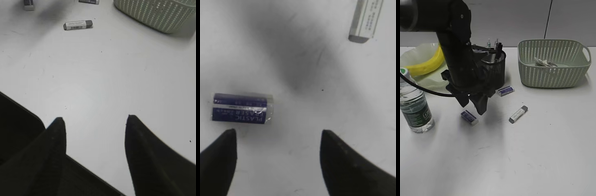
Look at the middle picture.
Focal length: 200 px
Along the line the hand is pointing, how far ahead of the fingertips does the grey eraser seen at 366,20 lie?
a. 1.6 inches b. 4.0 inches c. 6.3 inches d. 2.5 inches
d. 2.5 inches
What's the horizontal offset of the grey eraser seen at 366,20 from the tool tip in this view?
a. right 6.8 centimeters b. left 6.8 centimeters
a. right 6.8 centimeters
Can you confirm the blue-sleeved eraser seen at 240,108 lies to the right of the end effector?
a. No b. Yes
a. No
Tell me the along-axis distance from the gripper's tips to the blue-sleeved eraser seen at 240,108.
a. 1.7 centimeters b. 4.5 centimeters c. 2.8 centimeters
b. 4.5 centimeters
